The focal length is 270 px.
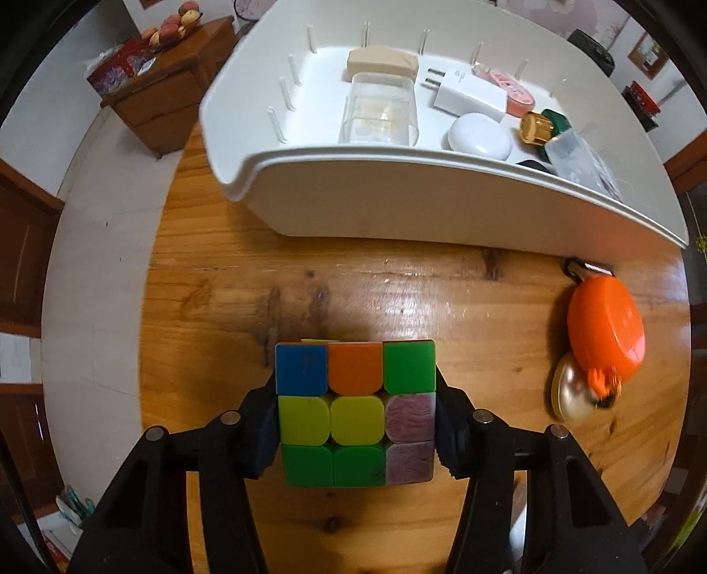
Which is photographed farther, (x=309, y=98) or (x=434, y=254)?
(x=309, y=98)

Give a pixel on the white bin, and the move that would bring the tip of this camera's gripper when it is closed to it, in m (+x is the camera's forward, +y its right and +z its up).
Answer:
(397,207), offset (-0.023, 0.018, 0.072)

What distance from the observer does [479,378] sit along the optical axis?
143 millimetres

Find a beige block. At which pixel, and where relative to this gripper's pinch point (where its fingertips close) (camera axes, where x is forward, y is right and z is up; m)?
(382, 62), offset (0.026, 0.023, 0.221)

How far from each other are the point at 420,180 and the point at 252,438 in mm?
100

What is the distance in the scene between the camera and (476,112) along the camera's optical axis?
16.0 cm

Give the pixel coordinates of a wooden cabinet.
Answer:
(168,88)

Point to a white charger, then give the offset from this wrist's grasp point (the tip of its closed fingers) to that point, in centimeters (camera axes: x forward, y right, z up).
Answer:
(469, 90), offset (2.0, 8.9, 19.3)

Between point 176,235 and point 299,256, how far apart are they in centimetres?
9.4

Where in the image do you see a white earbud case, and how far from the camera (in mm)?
[480, 134], 149 mm

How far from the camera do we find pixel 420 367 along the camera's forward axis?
0.088 metres

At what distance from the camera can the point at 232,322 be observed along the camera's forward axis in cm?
14.6

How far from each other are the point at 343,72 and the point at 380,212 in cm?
18.0

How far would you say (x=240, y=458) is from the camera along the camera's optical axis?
64 mm

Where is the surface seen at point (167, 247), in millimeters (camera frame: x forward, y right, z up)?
(154, -130, 33)

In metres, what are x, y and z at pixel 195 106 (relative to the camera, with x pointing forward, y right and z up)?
(0.688, -0.585, 0.699)

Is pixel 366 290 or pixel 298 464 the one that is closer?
pixel 298 464

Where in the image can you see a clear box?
(379, 110)

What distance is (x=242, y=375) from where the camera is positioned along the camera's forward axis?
0.463ft

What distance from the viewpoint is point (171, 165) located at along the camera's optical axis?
0.908 m

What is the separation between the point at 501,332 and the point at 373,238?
0.097 metres

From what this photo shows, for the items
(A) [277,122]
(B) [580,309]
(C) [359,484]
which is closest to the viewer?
(C) [359,484]

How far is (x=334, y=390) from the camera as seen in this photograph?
8.7cm
